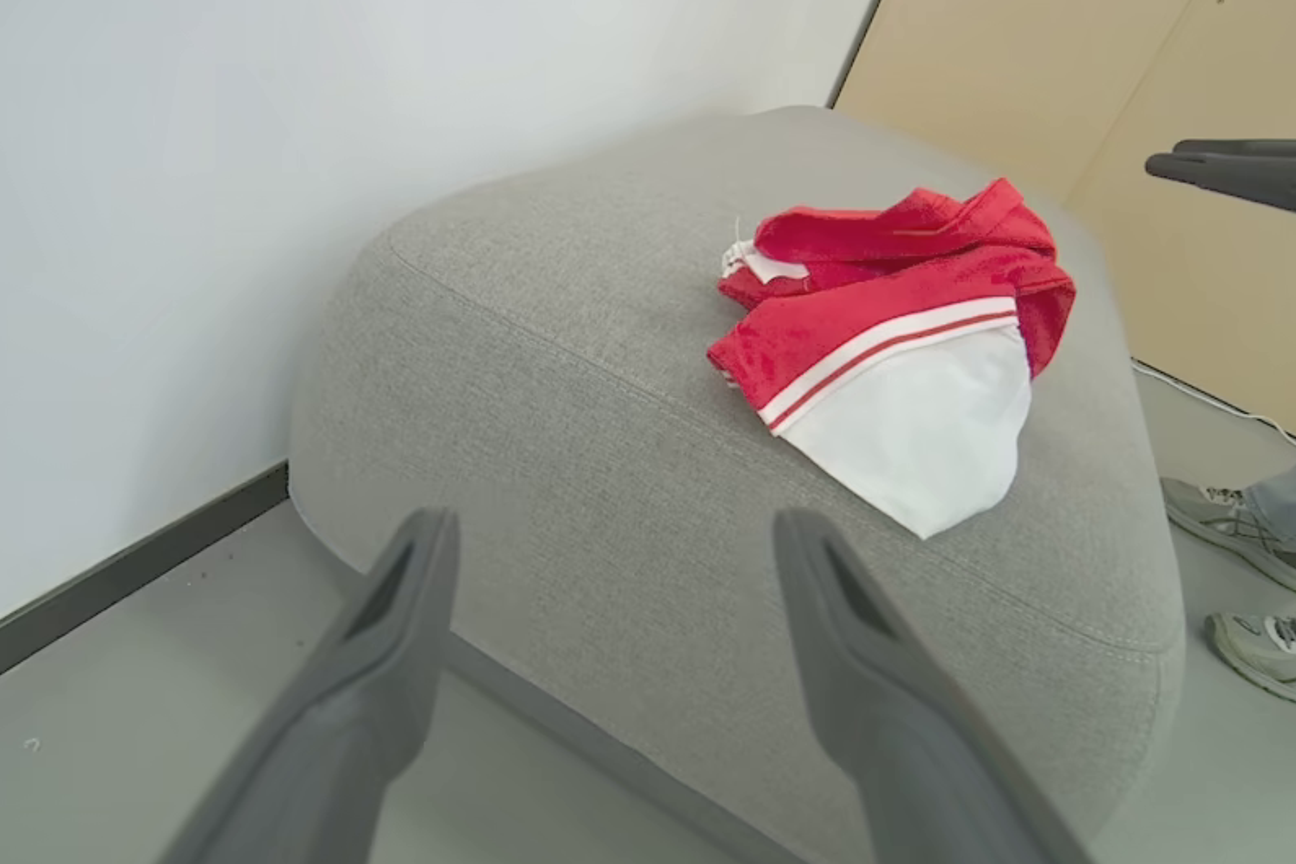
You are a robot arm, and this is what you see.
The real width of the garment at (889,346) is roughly 166 mm.
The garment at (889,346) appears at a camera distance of 391 mm.
